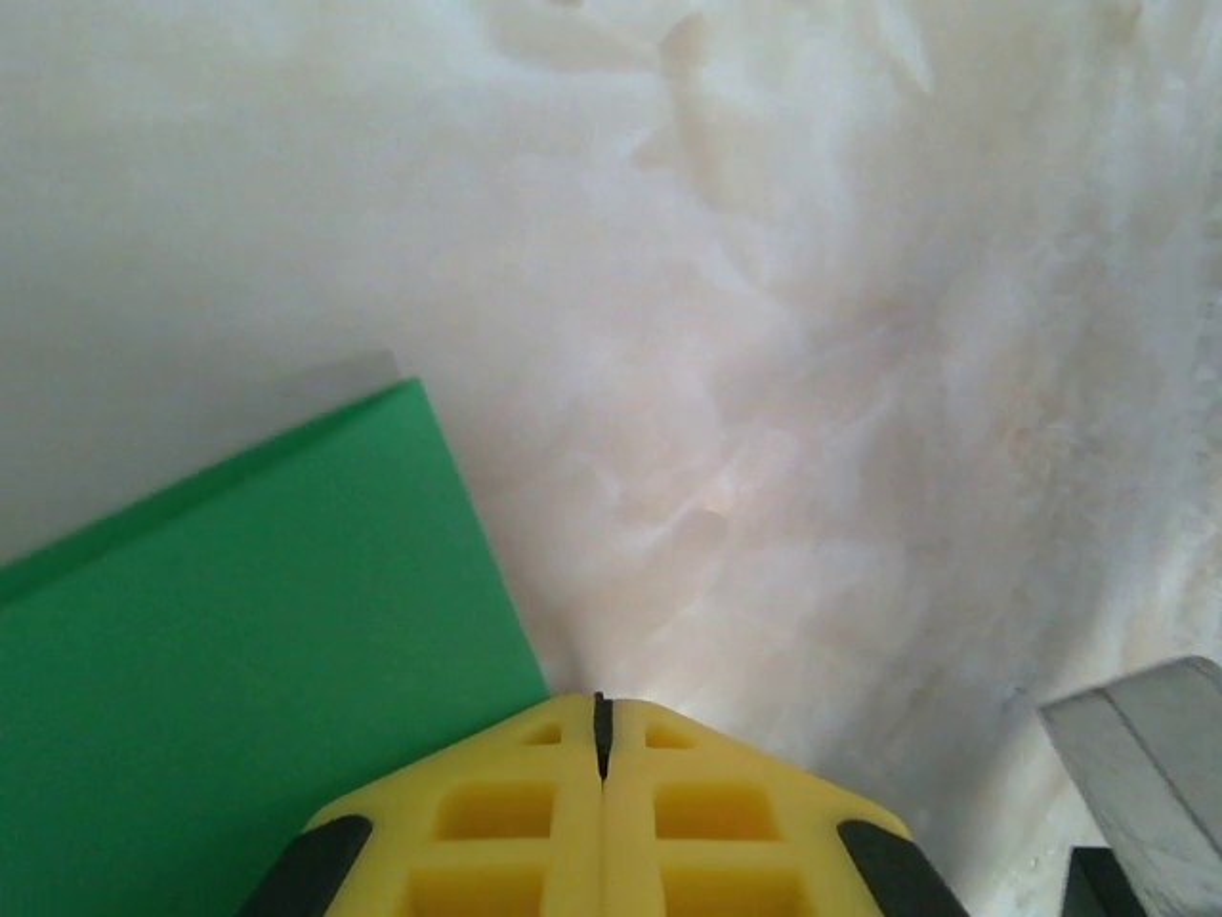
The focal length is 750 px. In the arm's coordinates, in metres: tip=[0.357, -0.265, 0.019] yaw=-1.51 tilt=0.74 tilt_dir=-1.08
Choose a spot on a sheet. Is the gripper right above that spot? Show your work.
Sheet: pixel (230, 669)
Spot straight below the gripper: (583, 725)
Offset right in the image ≈ -0.043 m
Offset up in the image ≈ 0.024 m
Image right, in the arm's axes = (cos(yaw), sin(yaw)) = (cos(-1.51), sin(-1.51)) = (0.061, -0.998)
Image up, in the arm's axes = (-sin(yaw), cos(yaw)) = (0.998, 0.061)
Move = offset right × image right + offset up × image up = -0.043 × (0.061, -0.998) + 0.024 × (0.998, 0.061) = (0.021, 0.044) m
Goal = tip + move = (0.357, -0.265) + (0.021, 0.044) = (0.378, -0.221) m
Length of the move = √(0.021² + 0.044²) = 0.049 m
Lined up (within 0.02 m)? 0.049 ≥ 0.02, so no
